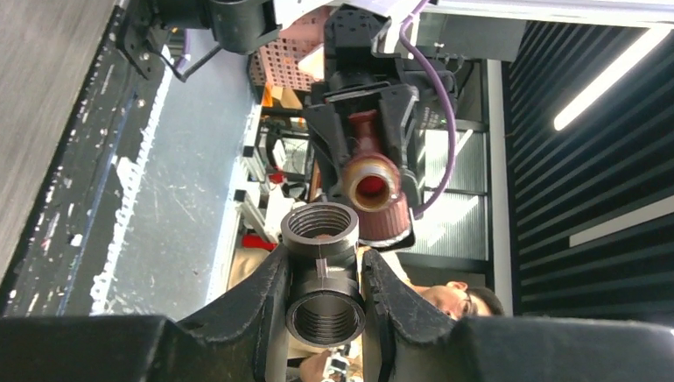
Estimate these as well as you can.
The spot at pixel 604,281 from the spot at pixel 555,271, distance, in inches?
The spot at pixel 604,281 and the spot at pixel 555,271 sit about 21.0 in from each other.
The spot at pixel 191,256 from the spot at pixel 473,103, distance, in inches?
The spot at pixel 191,256 and the spot at pixel 473,103 sit about 172.4 in from each other.
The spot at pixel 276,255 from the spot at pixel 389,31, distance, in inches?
The spot at pixel 276,255 and the spot at pixel 389,31 sit about 13.8 in from each other.
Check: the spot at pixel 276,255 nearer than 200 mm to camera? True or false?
true
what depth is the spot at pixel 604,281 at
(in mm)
The range from the camera to the spot at pixel 604,281 is 2558 mm.
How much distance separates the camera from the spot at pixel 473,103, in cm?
Looking through the camera, the spot at pixel 473,103 is about 445.3 cm away.
